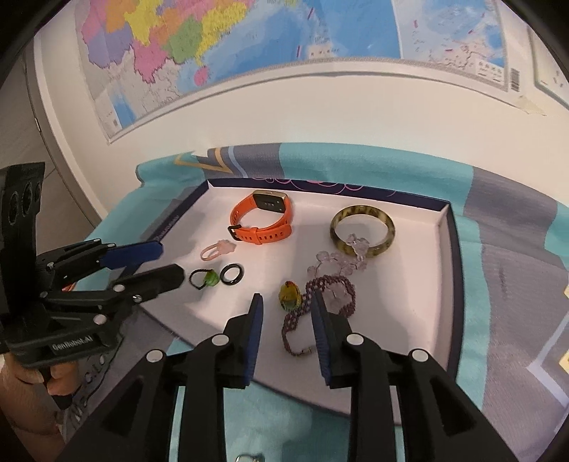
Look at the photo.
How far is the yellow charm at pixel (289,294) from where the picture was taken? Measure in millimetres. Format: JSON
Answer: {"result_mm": 159}
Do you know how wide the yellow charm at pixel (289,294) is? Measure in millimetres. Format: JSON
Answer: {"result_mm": 16}
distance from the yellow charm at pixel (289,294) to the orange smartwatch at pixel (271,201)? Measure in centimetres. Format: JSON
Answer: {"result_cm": 11.1}
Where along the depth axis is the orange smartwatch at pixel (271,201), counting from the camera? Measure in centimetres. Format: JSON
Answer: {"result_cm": 23.1}
